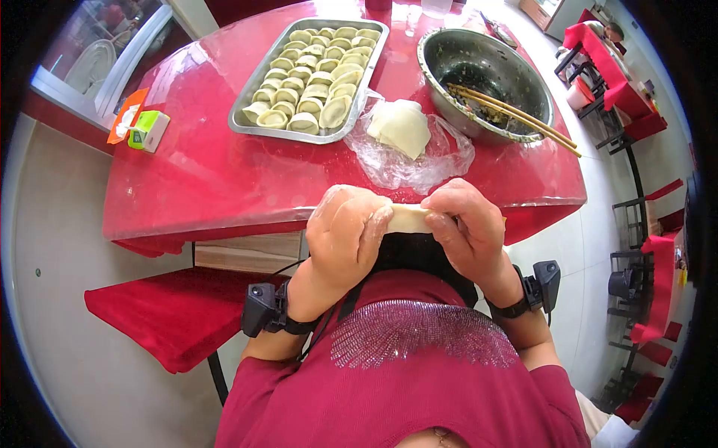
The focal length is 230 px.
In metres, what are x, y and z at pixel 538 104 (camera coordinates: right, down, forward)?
(0.306, -0.205, 0.239)

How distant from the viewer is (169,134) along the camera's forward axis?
36.1 cm

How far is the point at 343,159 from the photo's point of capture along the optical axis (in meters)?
0.31

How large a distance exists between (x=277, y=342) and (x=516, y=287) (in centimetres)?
28.2

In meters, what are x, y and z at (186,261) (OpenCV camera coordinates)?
(-0.807, 0.156, 0.906)

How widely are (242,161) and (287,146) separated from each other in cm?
8.0

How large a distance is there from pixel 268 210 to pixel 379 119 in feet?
0.68

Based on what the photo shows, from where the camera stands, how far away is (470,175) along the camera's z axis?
0.984 feet

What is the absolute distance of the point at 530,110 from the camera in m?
0.26

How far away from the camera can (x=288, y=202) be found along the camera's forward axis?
1.027ft

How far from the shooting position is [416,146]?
294mm

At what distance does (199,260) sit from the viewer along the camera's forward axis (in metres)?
0.62

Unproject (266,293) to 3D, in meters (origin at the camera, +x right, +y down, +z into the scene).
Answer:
(-0.084, 0.062, 0.210)

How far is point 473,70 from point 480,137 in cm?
15.2

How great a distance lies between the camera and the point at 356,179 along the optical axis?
0.31 metres

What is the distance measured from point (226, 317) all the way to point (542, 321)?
1.411 feet

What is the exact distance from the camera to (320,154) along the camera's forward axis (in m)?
0.32
